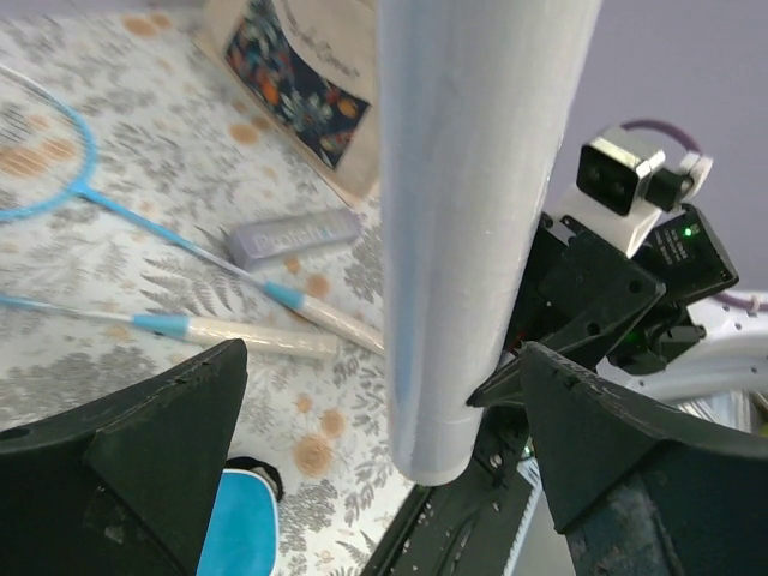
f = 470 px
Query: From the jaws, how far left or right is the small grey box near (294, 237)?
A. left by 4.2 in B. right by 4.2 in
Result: A
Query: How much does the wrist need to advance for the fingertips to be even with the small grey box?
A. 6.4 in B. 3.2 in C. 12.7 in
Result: C
